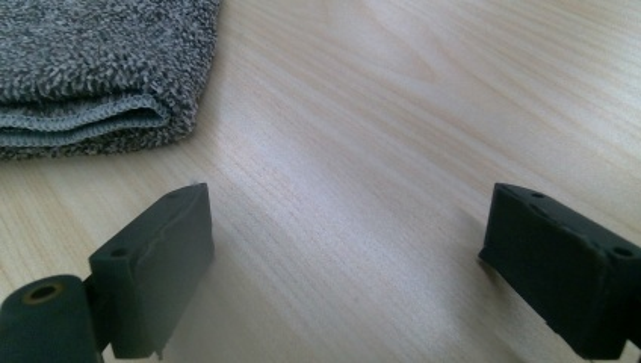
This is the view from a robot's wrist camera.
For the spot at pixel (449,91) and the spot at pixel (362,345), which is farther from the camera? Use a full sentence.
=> Between the spot at pixel (449,91) and the spot at pixel (362,345), the greater distance from the camera belongs to the spot at pixel (449,91).
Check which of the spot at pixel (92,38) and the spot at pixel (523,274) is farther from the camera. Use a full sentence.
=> Out of the spot at pixel (92,38) and the spot at pixel (523,274), the one further from the camera is the spot at pixel (92,38).
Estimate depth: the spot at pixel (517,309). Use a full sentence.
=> The spot at pixel (517,309) appears at a camera distance of 9.3 cm.
